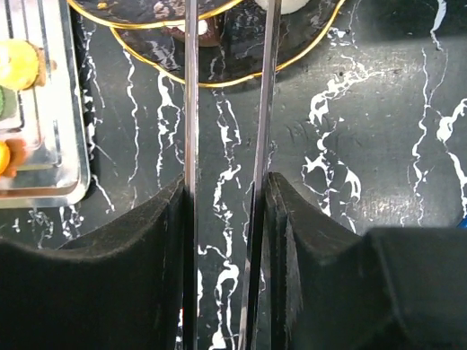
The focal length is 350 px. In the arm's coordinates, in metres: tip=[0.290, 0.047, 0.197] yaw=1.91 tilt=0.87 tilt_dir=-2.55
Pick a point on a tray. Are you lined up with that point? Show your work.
Tray: at (6, 2)
Where the gripper would land if it went straight down: (289, 147)
Offset right in the picture ≈ -0.315 m
Offset up in the picture ≈ 0.154 m
Picture right, in the arm's axes = (cos(yaw), sin(yaw)) = (cos(1.91), sin(1.91)) = (-0.333, 0.943)
Picture up, in the arm's axes = (-sin(yaw), cos(yaw)) = (-0.943, -0.333)
Move = offset right × picture right + offset up × picture up = -0.315 × (-0.333, 0.943) + 0.154 × (-0.943, -0.333) = (-0.040, -0.348) m
New position = tip + move = (0.290, 0.047) + (-0.040, -0.348) = (0.250, -0.301) m
Length of the move = √((-0.040)² + (-0.348)²) = 0.350 m
Lined up (within 0.02 m)? 0.350 ≥ 0.02, so no
